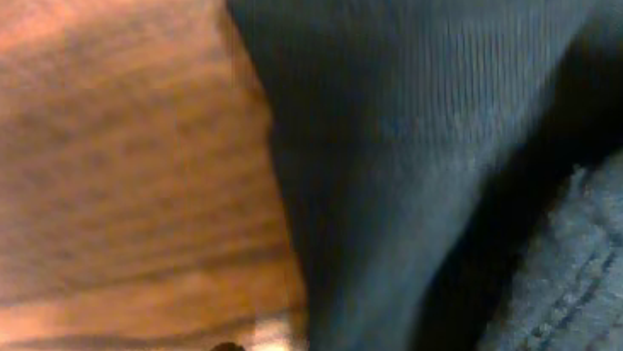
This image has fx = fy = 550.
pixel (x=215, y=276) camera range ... 10.4 centimeters
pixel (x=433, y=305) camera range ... 9.5 centimeters
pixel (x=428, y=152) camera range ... 8.9 centimeters
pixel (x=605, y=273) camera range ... 8.3 centimeters
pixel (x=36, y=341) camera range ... 10.9 centimeters
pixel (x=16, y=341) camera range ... 10.9 centimeters
